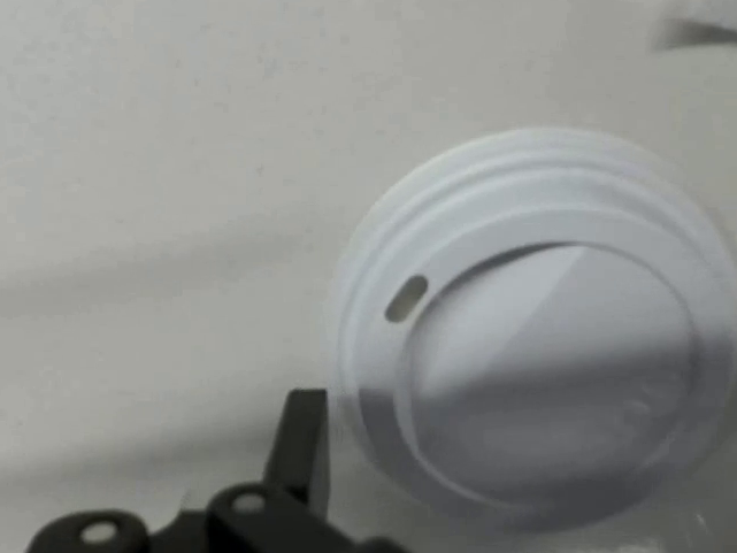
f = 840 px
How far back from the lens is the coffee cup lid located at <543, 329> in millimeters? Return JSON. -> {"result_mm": 179}
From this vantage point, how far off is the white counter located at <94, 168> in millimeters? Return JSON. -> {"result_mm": 166}
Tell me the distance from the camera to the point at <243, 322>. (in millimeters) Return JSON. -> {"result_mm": 180}
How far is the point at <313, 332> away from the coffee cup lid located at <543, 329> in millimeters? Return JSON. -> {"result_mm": 49}
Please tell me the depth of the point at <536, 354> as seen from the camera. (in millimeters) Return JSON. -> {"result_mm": 180}
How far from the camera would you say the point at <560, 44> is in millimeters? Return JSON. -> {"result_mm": 157}
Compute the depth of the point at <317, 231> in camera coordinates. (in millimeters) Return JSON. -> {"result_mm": 172}
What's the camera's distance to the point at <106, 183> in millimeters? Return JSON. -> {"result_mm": 167}
